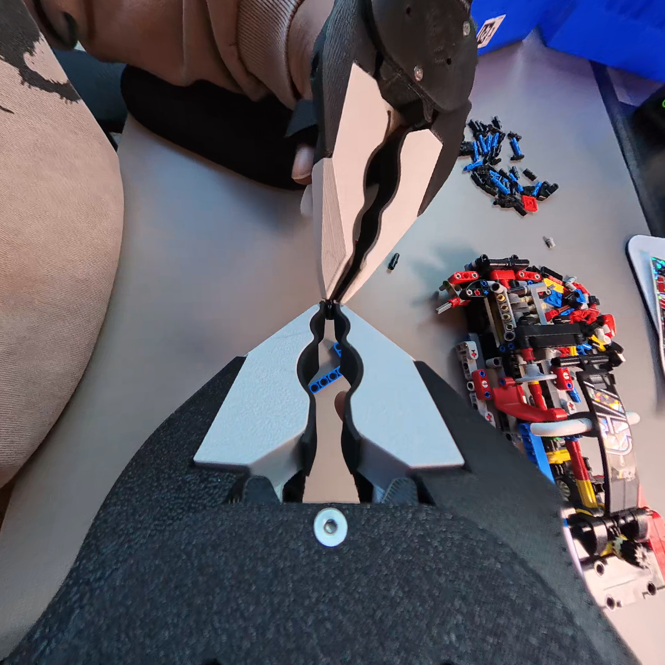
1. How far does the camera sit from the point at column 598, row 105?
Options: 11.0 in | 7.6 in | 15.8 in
15.8 in
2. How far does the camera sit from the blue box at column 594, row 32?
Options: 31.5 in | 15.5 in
15.5 in
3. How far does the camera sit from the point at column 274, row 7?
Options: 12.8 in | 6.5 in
6.5 in
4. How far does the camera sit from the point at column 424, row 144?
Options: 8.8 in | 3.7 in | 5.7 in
5.7 in
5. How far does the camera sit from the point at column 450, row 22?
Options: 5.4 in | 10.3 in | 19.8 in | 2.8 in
5.4 in
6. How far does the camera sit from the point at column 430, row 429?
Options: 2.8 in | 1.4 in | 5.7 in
2.8 in
